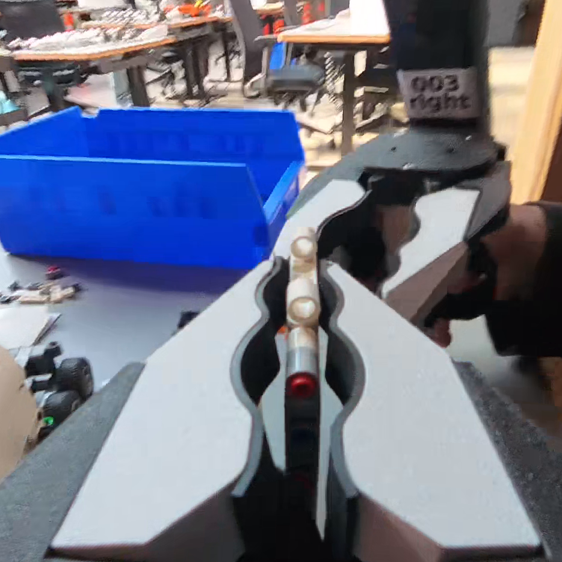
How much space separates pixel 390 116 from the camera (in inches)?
140.42

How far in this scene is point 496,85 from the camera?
4.873 metres

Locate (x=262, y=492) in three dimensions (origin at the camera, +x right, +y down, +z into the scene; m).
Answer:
(-0.003, 0.032, 0.071)

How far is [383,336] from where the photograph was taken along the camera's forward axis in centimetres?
10.2

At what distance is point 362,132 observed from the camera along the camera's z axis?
11.857 feet

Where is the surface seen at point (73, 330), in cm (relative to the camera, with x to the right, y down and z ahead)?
(-16.3, 4.1, 39.1)

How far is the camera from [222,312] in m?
0.111

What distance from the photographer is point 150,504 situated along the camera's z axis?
6.8 cm

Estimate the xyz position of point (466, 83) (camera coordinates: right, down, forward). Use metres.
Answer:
(0.092, -0.095, 0.241)

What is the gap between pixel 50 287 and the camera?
443mm

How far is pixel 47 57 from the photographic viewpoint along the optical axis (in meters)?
2.904

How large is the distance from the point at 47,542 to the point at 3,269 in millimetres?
487

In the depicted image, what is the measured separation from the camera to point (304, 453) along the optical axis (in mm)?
101
